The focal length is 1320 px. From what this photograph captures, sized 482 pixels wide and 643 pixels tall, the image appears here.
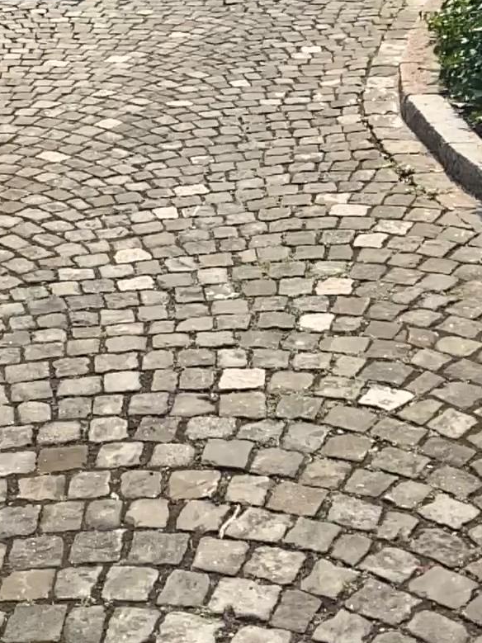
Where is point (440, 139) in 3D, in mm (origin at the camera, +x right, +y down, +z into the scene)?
(663, -604, 4367)

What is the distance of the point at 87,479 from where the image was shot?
2628 mm

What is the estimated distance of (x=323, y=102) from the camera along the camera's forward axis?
16.0ft

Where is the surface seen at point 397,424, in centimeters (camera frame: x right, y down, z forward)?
(32, 21, 279)

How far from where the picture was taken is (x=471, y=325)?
3.19m

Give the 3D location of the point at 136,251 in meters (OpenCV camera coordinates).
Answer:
(-0.29, -0.20, 3.68)

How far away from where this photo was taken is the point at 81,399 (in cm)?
293

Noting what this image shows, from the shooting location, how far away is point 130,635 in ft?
7.22

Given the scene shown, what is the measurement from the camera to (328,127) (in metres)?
4.62

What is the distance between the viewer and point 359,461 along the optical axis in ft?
8.72

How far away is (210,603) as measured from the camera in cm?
226

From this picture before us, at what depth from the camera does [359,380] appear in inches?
117
